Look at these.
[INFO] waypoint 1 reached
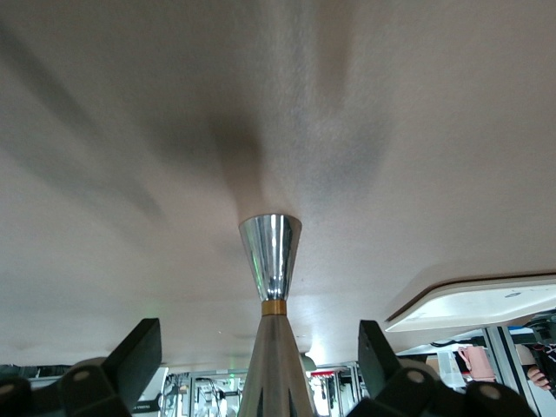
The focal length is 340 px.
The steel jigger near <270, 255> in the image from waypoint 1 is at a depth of 20 cm.
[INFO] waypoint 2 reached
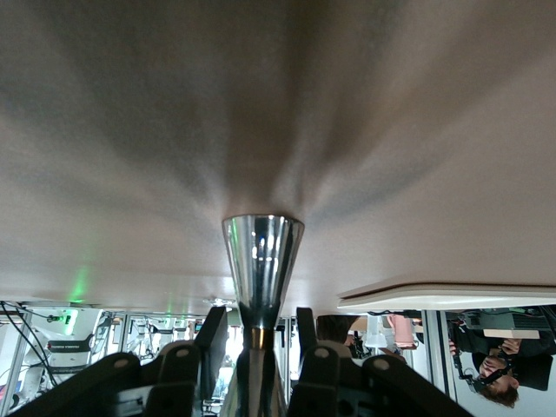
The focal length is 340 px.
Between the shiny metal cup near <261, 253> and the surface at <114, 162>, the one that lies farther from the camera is the shiny metal cup near <261, 253>.
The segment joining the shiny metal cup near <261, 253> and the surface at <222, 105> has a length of 9 cm.
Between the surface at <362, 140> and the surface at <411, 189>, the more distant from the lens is the surface at <411, 189>.
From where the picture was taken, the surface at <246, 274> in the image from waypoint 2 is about 15 cm away.
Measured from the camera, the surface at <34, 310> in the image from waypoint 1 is 38 cm away.
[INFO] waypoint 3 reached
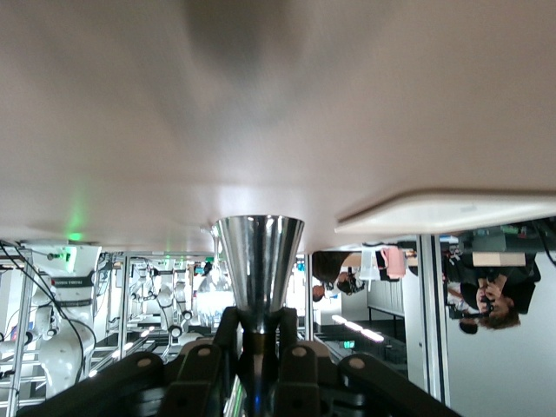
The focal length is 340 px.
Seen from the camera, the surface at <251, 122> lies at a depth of 18 cm.
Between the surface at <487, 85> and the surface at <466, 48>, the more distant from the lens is the surface at <487, 85>.
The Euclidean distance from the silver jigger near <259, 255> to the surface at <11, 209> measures 48 cm.
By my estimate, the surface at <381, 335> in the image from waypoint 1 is 13 cm from the camera.
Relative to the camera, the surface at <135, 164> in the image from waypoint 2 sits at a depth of 10 cm.
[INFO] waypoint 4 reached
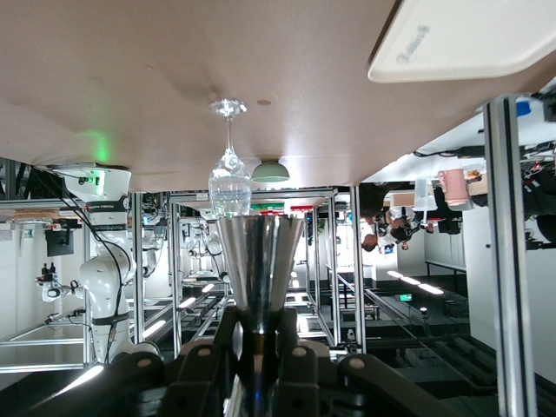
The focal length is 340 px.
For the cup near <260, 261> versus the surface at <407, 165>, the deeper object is the surface at <407, 165>.
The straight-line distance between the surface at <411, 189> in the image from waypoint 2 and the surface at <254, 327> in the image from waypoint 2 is 9 cm.
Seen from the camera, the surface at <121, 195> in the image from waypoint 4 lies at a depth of 112 cm.
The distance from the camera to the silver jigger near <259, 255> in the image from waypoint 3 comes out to 14 cm.
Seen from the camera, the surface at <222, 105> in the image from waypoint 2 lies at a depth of 7 cm.
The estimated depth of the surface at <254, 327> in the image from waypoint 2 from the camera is 15 cm.
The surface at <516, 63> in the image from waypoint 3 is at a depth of 13 cm.
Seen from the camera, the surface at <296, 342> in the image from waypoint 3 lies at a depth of 13 cm.
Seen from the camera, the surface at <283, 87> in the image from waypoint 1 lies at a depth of 12 cm.
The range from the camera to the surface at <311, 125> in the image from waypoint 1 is 13 cm.
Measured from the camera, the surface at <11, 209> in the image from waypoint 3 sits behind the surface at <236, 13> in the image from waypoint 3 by 36 cm.
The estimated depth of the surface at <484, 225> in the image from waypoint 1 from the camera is 24 cm.
